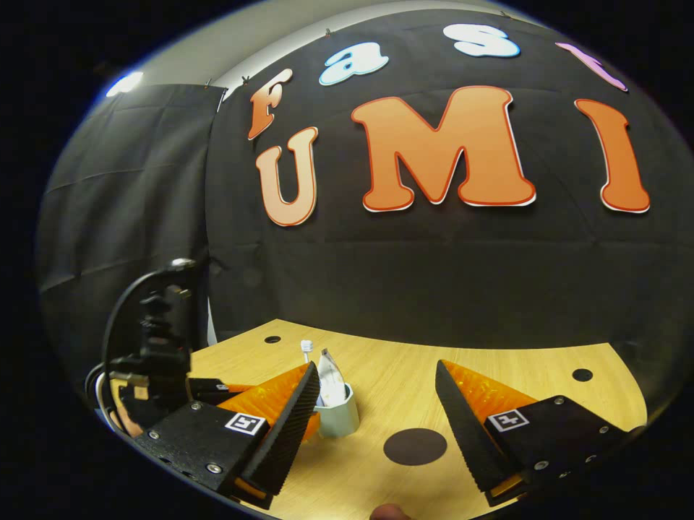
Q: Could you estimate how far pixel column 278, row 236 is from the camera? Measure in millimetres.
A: 703 millimetres
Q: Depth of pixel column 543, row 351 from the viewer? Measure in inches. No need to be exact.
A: 14 inches
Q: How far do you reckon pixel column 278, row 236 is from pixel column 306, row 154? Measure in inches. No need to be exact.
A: 12 inches
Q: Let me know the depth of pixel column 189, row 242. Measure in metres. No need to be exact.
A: 0.74 metres
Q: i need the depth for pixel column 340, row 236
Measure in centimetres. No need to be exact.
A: 57 centimetres
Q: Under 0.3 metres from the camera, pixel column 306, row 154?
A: no
